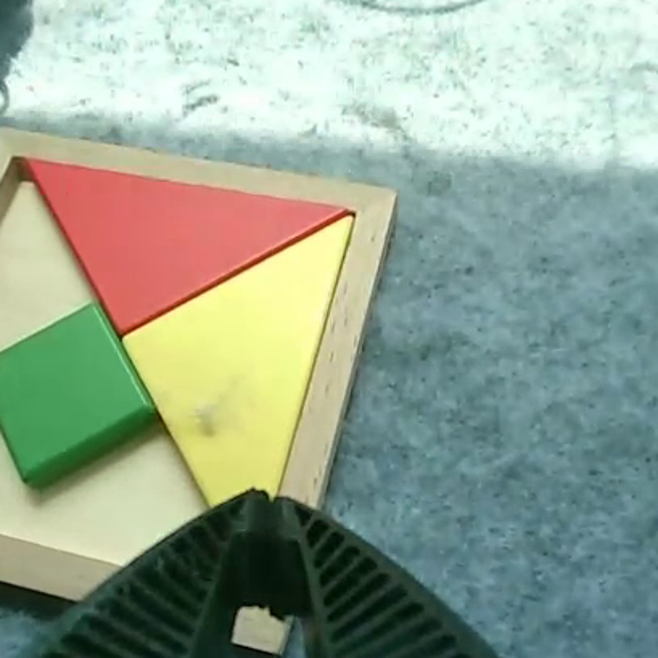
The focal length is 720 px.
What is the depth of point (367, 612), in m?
0.095
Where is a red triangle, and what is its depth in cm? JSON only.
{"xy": [156, 242], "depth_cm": 19.2}
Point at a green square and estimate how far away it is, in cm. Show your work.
Location: (66, 394)
Edge pixels: (0, 430), (131, 362)
Size in the image = sqrt((131 - 0)^2 + (430 - 362)^2) = 148 px
Physical size ≈ 3.4 cm
Depth = focal length * physical size / size in the image = 720 * 3.4 / 148 = 16.5 cm
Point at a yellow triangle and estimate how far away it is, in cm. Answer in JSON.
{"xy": [224, 362], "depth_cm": 17.6}
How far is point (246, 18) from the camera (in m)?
0.236
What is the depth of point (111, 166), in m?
0.204
